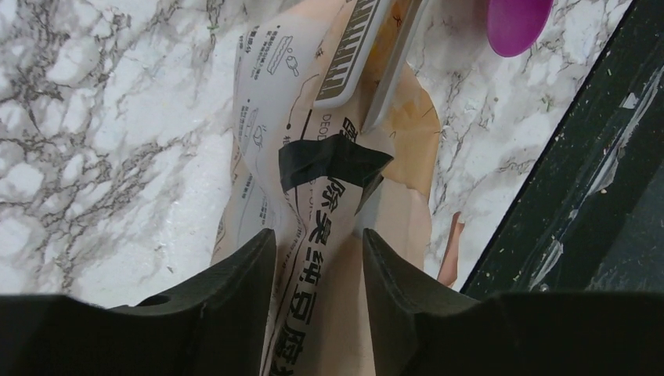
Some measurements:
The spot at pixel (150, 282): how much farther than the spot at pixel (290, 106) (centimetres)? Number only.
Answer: 12.3
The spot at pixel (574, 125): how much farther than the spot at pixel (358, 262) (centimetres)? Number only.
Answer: 17.8
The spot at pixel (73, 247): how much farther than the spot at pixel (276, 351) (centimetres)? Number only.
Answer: 11.9
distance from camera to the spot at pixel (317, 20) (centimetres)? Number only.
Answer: 15.9
